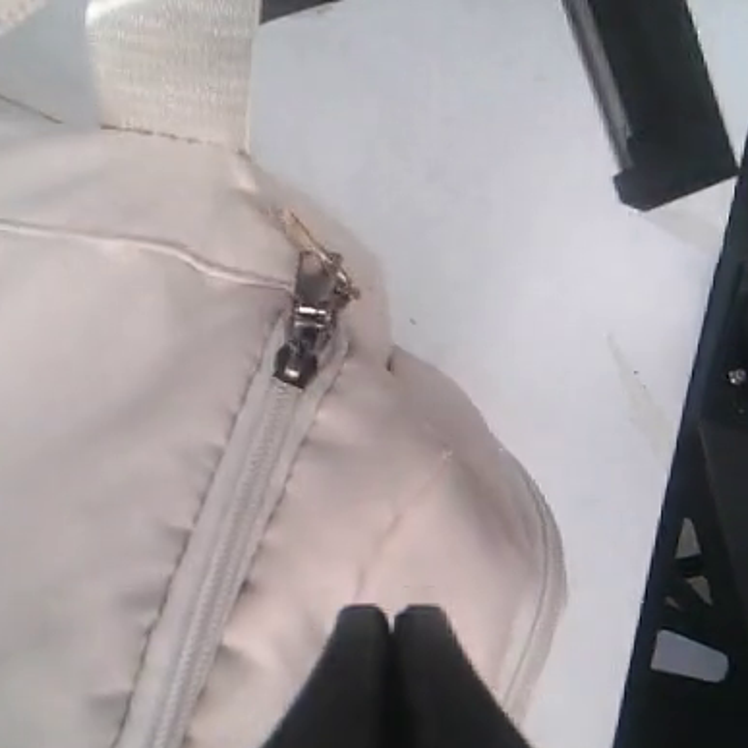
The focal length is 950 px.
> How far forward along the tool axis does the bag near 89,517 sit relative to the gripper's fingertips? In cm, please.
15.3
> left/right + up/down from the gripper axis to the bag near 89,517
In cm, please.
left: 8.6 / down: 5.4
